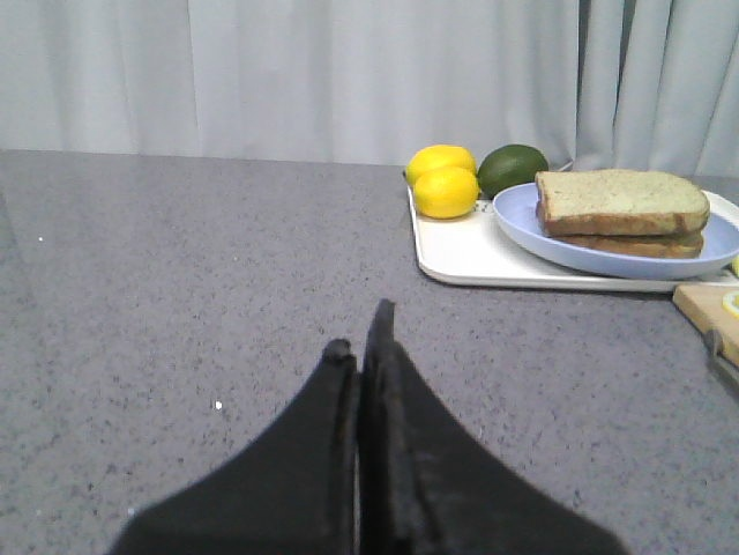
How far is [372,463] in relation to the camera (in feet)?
0.319

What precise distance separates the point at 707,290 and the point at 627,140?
1.289 ft

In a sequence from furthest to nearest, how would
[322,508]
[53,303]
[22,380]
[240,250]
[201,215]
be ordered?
[201,215], [240,250], [53,303], [22,380], [322,508]

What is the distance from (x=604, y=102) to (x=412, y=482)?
2.594 feet

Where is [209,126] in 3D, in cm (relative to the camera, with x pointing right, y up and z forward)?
(-21.9, 17.1, 77.5)

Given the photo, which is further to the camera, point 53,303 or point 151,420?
point 53,303

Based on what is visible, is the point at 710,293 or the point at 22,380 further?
the point at 710,293

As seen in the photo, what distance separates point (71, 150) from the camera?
0.795m

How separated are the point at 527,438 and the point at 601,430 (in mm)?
46

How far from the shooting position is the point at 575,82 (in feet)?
2.454

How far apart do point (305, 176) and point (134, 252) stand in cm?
27.5

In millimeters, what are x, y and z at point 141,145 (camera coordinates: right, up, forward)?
(-317, 148, 788)

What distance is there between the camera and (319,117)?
2.551 ft

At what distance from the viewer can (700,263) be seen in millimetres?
452

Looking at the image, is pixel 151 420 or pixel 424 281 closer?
pixel 151 420

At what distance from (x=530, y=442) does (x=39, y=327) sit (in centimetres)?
34.0

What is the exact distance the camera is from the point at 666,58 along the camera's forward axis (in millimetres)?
750

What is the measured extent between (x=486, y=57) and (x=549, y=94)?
100mm

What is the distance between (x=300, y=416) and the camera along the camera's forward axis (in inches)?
3.47

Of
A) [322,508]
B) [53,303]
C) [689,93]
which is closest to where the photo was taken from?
[322,508]

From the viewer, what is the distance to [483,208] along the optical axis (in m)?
0.646

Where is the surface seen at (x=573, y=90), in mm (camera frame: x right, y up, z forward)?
(267, 212, 751)

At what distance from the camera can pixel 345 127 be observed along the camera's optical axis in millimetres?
787
